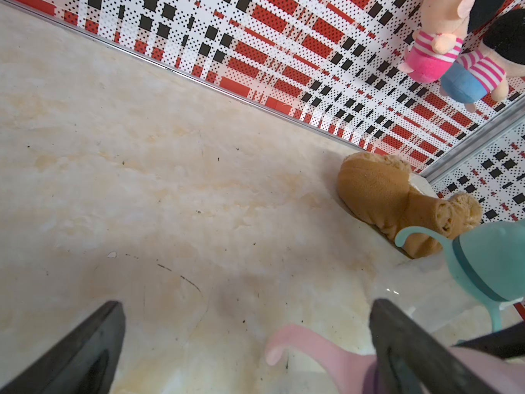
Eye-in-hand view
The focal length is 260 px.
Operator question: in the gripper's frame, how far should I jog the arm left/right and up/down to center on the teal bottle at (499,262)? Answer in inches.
10 in right, then 4 in down.
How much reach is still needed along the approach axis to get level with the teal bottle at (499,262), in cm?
12 cm.
